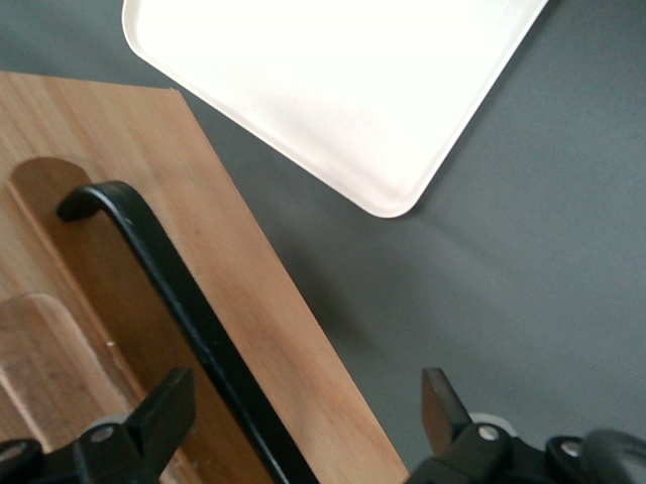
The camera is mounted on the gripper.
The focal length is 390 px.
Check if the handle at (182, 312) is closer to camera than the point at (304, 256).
yes

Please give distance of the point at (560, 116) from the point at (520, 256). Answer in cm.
11.9

